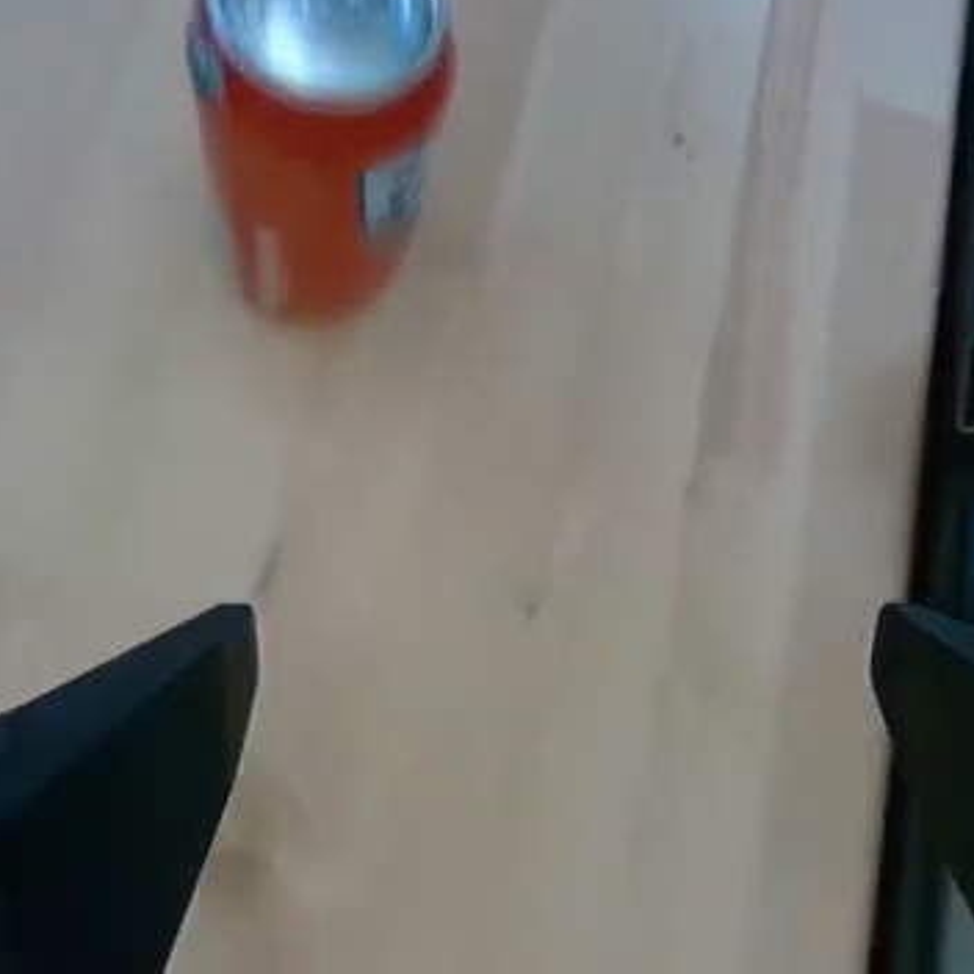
<question>The silver lid at <333, 37> is on the left or the right of the end effector?
[A] left
[B] right</question>
<answer>A</answer>
<question>For alignment with the silver lid at <333, 37>, how much vertical motion in the tool frame does the gripper need?
[A] 8.2 cm down
[B] 8.2 cm up</question>
<answer>B</answer>
<question>How much distance separates the camera from the silver lid at <333, 37>?
[A] 105.6 cm
[B] 61.1 cm
[C] 35.3 cm
[D] 20.4 cm</question>
<answer>D</answer>
